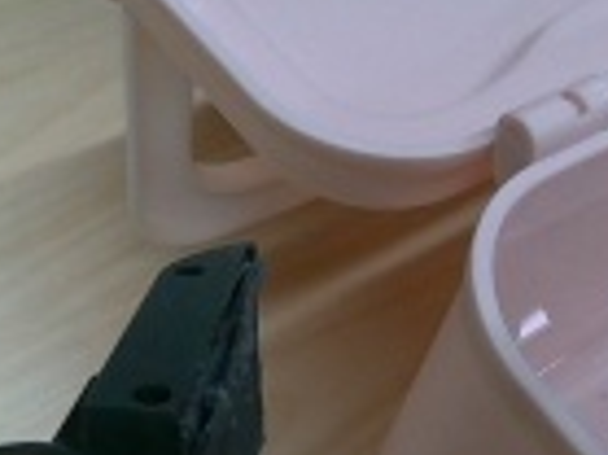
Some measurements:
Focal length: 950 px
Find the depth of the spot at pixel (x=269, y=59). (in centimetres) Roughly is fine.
approximately 18 cm
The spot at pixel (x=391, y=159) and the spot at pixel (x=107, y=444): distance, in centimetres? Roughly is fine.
approximately 9 cm
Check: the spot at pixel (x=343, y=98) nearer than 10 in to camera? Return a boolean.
true
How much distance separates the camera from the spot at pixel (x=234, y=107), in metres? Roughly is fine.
approximately 0.16 m
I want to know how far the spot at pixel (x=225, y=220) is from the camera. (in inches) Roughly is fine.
approximately 11 in
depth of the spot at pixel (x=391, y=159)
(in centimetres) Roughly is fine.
approximately 15 cm
